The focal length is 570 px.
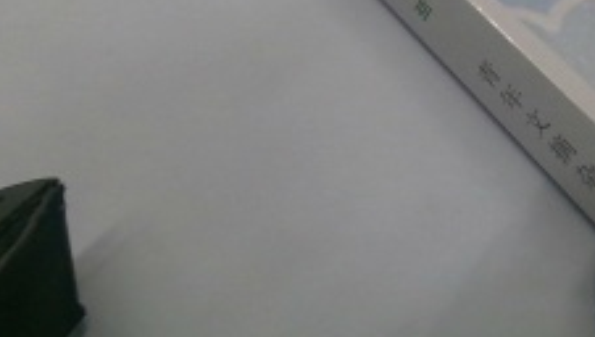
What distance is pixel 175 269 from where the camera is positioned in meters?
0.101

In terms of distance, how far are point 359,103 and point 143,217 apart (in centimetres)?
4.8

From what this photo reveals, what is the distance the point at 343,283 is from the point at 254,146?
0.032 meters

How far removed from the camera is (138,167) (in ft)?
0.360

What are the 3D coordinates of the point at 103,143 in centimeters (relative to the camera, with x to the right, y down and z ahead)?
(-3.8, -0.5, 11.2)

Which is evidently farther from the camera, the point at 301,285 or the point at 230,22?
the point at 230,22

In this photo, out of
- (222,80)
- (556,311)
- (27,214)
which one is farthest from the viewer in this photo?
(222,80)

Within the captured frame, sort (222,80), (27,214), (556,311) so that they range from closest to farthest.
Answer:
(27,214) < (556,311) < (222,80)

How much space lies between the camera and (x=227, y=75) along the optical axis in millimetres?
119

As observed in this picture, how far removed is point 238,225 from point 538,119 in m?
0.059

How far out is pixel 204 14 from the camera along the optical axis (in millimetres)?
127

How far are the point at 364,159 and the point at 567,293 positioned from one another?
0.044m

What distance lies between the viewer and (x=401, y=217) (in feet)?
0.346

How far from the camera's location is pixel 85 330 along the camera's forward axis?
0.314 ft

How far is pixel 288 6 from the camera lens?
0.128 meters

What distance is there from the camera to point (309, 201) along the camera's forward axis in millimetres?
107

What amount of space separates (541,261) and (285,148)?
0.170ft

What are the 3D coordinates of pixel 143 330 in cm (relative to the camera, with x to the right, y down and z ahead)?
(-2.6, 2.8, 9.6)

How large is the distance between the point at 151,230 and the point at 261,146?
0.026m

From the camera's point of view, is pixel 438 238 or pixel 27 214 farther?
pixel 438 238

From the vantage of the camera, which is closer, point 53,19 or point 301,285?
point 301,285

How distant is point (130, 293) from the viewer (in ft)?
0.324

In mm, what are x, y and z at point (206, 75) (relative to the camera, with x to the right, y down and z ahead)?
(-19, -19, 119)
